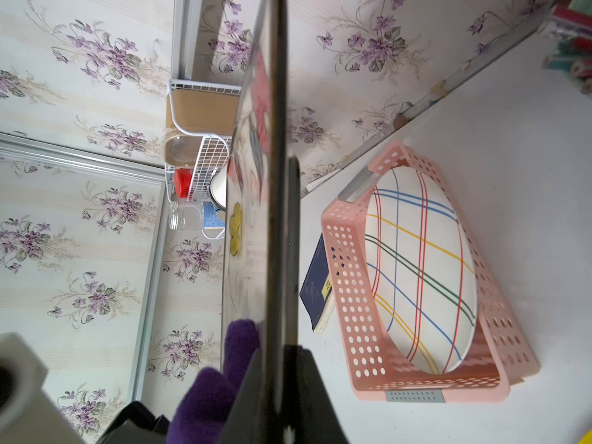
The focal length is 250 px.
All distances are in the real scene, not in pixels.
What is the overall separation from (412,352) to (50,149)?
0.852 metres

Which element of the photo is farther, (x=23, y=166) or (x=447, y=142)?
(x=23, y=166)

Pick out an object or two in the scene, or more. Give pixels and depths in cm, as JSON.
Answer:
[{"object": "pink basket", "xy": [346, 277], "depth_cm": 46.2}, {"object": "purple cloth", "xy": [212, 393], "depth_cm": 8.3}]

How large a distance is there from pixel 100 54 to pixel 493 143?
0.595 m

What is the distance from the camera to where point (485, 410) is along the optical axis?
30.7 centimetres

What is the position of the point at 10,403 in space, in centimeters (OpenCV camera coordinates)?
(-11.7, 6.9, 9.3)

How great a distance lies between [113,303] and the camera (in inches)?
23.06

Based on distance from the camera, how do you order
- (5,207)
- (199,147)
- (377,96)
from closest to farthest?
(199,147), (377,96), (5,207)

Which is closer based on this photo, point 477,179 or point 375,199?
point 477,179

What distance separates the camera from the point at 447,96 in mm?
407

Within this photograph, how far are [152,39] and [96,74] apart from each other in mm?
143

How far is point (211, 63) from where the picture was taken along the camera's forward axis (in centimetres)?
40.7

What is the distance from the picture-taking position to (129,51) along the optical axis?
38.0 centimetres

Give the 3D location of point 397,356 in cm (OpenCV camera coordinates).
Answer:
(15.9, 20.0, 41.0)

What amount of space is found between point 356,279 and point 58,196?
725 mm

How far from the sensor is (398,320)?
0.398 m

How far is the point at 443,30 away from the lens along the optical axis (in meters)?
0.364

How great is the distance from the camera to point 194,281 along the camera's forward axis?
0.694m
